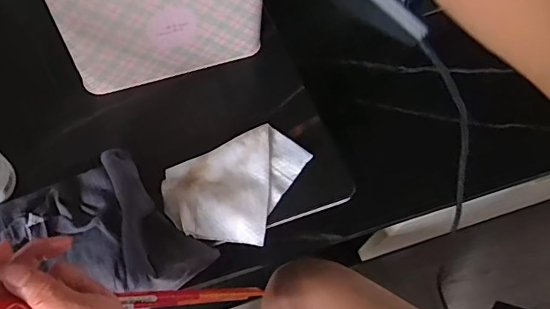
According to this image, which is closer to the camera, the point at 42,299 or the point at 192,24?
the point at 42,299

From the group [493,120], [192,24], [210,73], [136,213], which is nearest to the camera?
[136,213]

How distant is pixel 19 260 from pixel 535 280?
75.9 cm

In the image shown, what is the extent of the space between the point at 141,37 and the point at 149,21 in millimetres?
21

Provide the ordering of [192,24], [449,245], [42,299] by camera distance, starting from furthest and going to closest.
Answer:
1. [449,245]
2. [192,24]
3. [42,299]

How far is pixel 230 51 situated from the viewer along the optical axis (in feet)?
1.69

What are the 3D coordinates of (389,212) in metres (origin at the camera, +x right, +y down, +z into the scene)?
(0.154, 0.080, 0.640)

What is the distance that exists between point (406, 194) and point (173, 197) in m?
0.34

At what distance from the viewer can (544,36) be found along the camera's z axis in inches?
10.71

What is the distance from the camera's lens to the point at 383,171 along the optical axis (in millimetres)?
642

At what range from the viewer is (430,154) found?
0.62m

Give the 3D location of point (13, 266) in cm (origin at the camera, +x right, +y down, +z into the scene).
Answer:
(-17.4, 7.5, 28.8)

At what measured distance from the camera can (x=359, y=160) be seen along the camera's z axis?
65.1 cm

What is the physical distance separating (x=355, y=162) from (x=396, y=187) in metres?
0.06

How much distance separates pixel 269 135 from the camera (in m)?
0.48

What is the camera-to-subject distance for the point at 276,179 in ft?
1.51

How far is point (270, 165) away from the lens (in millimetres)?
465

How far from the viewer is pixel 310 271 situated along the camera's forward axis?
51.4 centimetres

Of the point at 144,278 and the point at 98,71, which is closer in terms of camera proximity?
the point at 144,278

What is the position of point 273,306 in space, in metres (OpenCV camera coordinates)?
(-0.002, 0.167, 0.496)

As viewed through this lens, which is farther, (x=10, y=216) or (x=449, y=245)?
(x=449, y=245)

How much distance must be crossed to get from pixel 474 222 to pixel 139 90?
56.2cm

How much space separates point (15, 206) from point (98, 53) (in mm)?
167
